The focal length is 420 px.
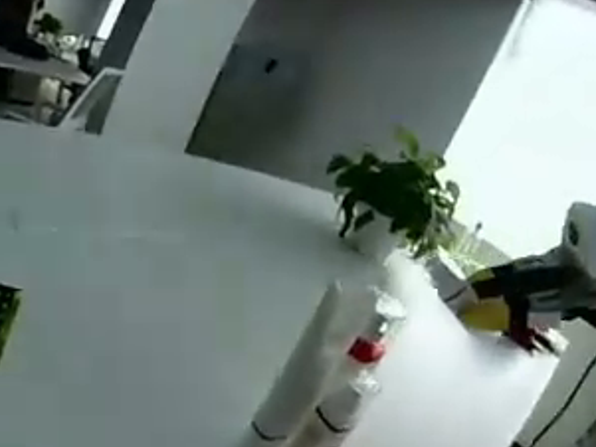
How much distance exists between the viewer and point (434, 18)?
2696 mm

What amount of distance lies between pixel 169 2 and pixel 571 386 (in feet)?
11.39

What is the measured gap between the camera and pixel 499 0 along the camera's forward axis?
2402 mm

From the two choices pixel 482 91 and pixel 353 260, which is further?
pixel 482 91

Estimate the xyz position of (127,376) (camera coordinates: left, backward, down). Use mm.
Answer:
(159, -346, 138)

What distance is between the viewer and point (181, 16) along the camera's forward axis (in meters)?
2.60

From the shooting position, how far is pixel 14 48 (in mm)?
2393

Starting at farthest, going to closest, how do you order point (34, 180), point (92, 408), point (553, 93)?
1. point (553, 93)
2. point (34, 180)
3. point (92, 408)

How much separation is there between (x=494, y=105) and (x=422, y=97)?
1.623 ft

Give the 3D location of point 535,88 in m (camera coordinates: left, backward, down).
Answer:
(-1.504, -2.288, -0.923)

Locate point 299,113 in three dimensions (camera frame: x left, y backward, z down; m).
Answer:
(-0.018, -3.311, -0.890)

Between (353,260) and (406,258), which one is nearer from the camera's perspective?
(353,260)

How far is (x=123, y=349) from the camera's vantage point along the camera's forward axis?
0.38 metres

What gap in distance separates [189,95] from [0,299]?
2868mm

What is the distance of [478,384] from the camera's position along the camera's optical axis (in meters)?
0.69

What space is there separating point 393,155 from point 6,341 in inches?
107.83

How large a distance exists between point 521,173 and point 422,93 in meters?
0.86

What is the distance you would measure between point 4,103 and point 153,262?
4.03m

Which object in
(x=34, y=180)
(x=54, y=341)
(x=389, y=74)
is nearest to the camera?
(x=54, y=341)

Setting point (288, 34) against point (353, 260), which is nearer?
point (353, 260)

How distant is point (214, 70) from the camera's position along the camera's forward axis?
3000 mm

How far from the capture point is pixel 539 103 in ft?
7.44

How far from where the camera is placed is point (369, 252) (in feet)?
3.65
